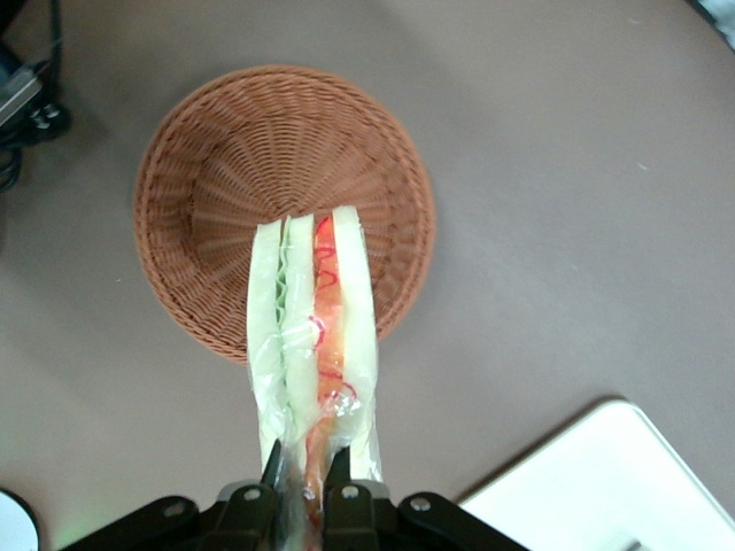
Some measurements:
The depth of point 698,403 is 50 cm.
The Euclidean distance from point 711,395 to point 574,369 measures 15 cm.
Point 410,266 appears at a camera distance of 43 cm.
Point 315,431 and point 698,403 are 53 cm apart.
